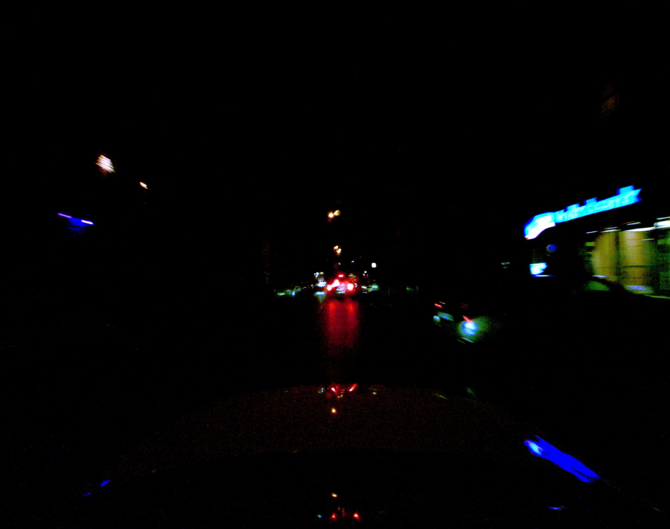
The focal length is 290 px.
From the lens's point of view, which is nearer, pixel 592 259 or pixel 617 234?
pixel 617 234

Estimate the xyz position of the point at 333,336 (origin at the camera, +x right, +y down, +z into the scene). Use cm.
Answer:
(-3, 199, 794)

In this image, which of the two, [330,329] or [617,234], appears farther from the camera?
[617,234]

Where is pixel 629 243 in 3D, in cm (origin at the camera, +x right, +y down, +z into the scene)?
(1120, -77, 1079)

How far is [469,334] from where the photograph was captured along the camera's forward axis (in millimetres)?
5091

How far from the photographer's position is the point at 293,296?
24.5m

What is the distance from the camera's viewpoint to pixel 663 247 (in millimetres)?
8749

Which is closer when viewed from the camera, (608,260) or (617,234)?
(617,234)

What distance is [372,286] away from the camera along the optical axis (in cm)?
2652

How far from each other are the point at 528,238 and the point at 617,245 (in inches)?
246

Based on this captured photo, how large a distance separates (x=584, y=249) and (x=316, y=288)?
30.4 m

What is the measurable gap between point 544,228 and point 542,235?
2760 mm

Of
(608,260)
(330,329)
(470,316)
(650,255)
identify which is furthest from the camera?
(608,260)

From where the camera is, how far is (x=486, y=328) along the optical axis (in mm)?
5057

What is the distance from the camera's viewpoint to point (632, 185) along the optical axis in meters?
9.83

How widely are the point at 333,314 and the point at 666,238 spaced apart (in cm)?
1144

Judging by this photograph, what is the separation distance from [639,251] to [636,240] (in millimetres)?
416

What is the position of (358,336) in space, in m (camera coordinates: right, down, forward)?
(0.64, 1.95, 7.73)

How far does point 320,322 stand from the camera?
10.6 m

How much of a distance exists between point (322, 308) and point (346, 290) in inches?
334

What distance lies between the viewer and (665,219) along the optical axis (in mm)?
9102

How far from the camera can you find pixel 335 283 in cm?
2371

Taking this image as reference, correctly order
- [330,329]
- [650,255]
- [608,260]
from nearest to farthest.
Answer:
[330,329]
[650,255]
[608,260]
